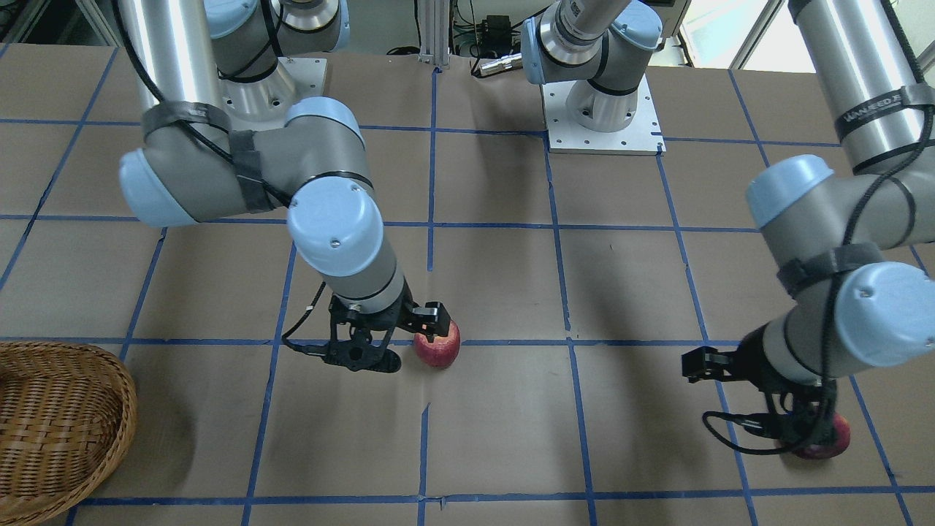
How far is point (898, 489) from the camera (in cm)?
77.1
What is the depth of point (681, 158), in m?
1.090
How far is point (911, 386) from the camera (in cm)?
85.8
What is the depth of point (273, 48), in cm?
94.7
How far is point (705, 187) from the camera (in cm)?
104.7
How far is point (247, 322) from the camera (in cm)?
85.8
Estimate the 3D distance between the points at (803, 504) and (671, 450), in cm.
19.8
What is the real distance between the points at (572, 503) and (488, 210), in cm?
53.2
